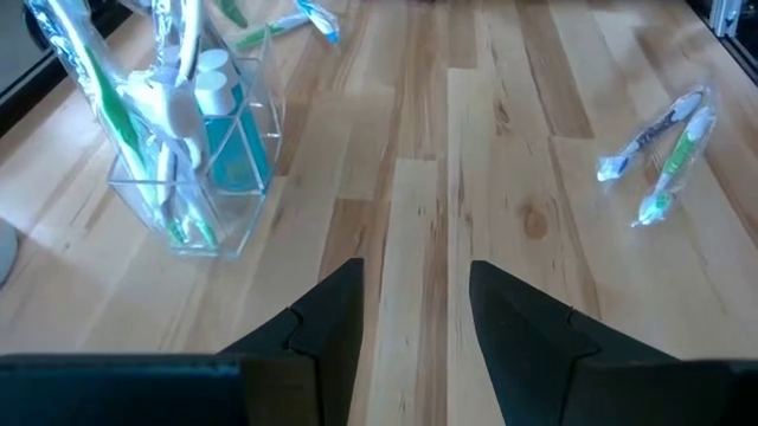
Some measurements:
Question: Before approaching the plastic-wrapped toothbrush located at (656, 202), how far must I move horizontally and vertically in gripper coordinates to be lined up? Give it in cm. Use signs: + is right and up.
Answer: (18.8, -2.9)

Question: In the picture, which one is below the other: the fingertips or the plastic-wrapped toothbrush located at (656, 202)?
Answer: the fingertips

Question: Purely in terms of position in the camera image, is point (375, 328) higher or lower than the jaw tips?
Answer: lower

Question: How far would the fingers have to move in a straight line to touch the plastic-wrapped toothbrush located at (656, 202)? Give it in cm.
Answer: 25.1

